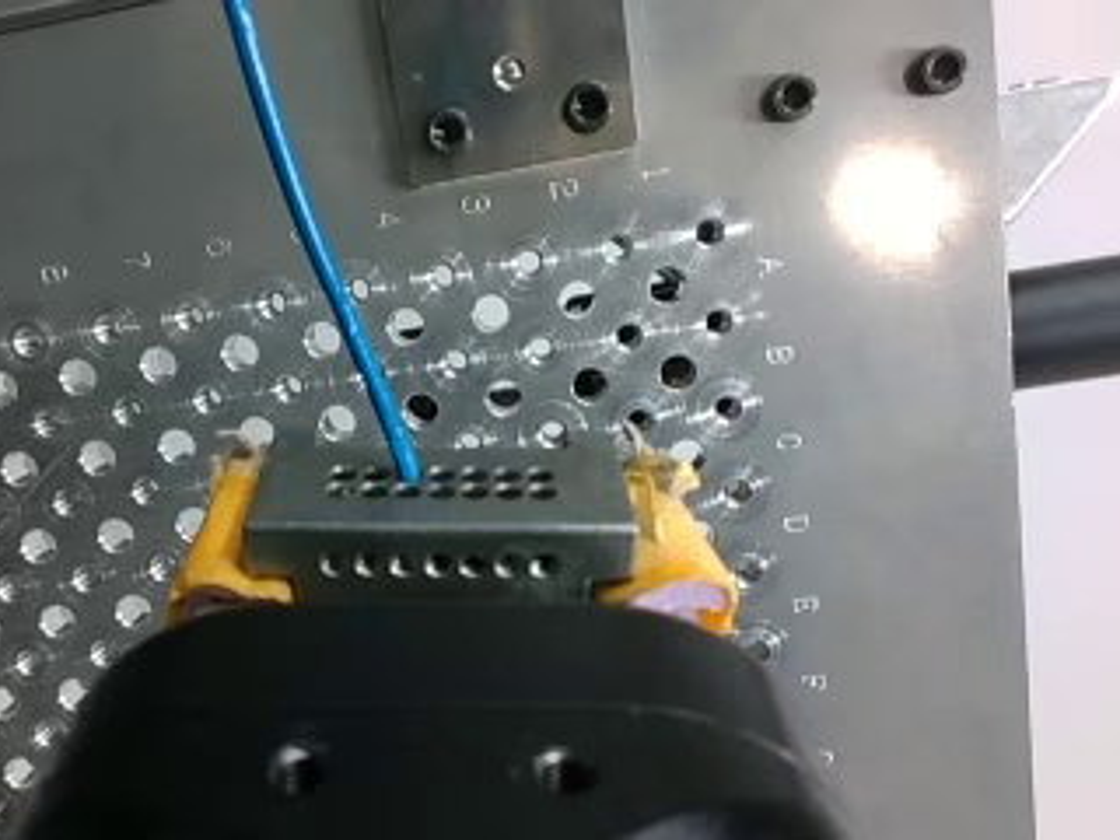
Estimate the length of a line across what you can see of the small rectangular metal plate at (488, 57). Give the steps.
Actual span ≈ 5.2 cm
Edge pixels: (396, 94), (629, 60)
Span in pixels = sqrt((629 - 396)^2 + (94 - 60)^2) = 235 px
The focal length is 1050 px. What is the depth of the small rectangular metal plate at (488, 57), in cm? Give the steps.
Distance from the camera = focal length * actual span / span in pixels = 1050 * 5.2 / 235 = 23.2 cm
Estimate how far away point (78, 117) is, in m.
0.244
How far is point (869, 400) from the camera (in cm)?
25.7
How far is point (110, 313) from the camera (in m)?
0.252
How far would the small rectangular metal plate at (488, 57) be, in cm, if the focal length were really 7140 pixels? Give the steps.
Distance from the camera = focal length * actual span / span in pixels = 7140 * 5.2 / 235 = 158.0 cm
